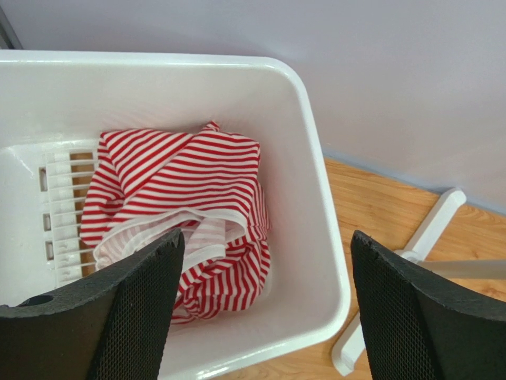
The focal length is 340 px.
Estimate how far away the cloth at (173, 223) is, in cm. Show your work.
Actual span ≈ 20.8 cm
Edges: (80, 232), (267, 216)
Span in the image = √((267 − 80)² + (232 − 216)²) = 188 px
Distance from the camera = focal length × actual span / span in the image = 340 × 20.8 / 188 = 37.6 cm
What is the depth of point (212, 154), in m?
0.400
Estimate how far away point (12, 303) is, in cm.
35.6
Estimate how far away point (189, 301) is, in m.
0.358
